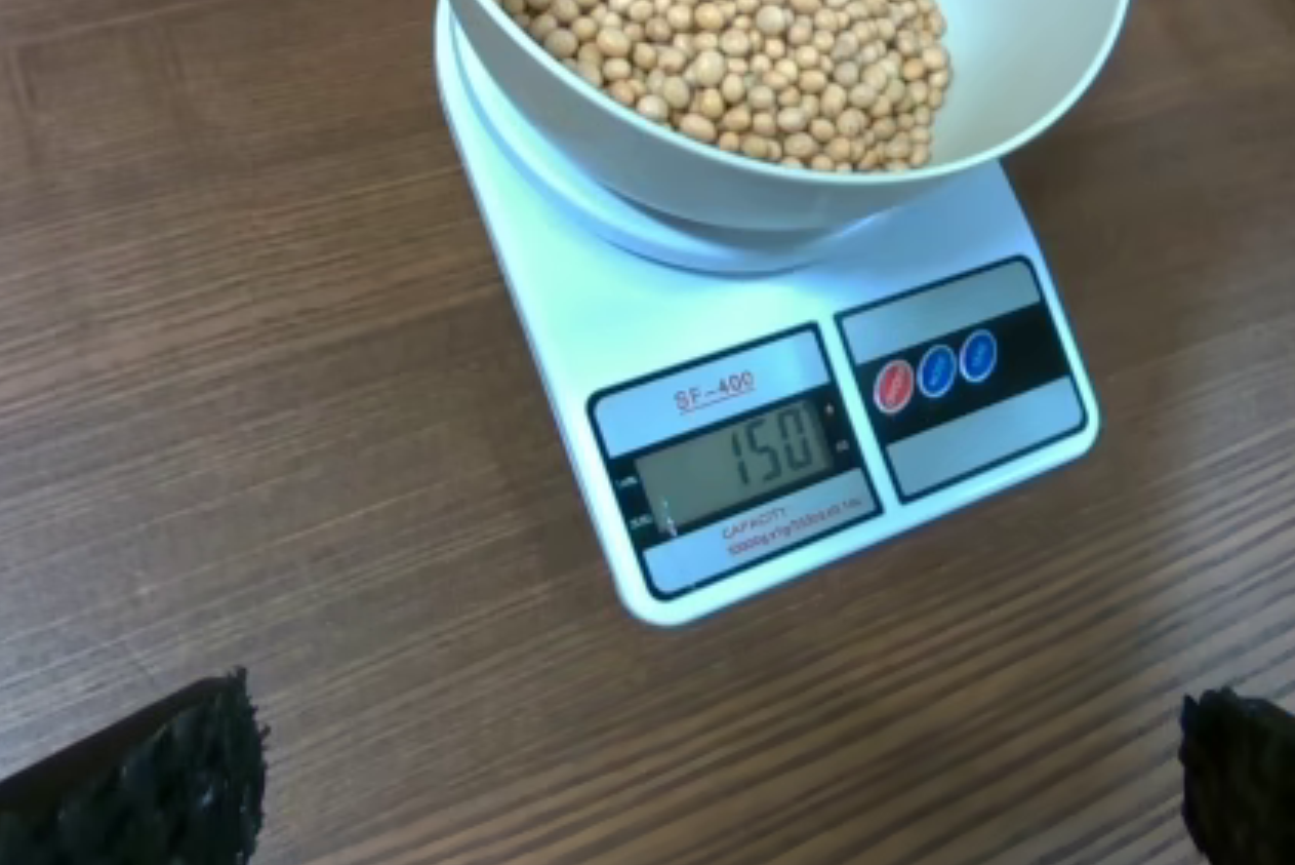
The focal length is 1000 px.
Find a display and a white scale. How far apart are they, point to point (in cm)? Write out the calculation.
Display: at (761, 450), depth ≈ 26.3 cm
White scale: at (816, 386), depth ≈ 27.1 cm
Gap across the image ≈ 2.3 cm
Depth gap = 27.1 − 26.3 = 0.8 cm
Distance = √(gap across the image² + depth gap²) = √(2.3² + 0.8²) = 2.4 cm
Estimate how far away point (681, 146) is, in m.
0.185
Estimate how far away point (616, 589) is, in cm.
26.3
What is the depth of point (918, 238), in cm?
28.8
